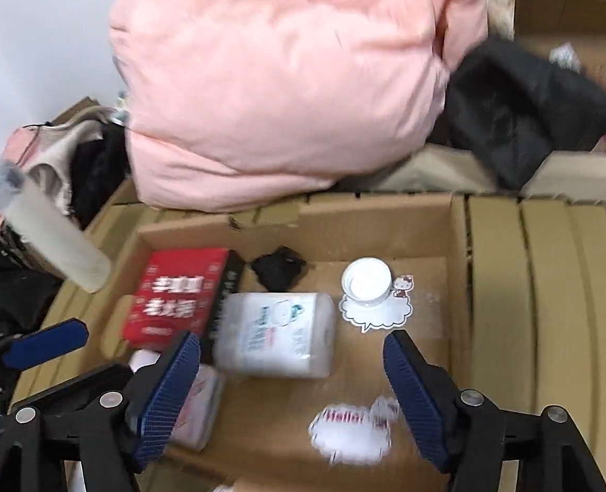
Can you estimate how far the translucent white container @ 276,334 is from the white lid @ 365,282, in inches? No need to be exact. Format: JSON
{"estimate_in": 3}
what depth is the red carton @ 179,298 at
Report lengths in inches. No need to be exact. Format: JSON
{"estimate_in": 11}
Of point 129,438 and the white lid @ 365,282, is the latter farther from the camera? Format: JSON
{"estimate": true}
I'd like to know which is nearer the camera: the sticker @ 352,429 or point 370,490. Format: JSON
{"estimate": "point 370,490"}
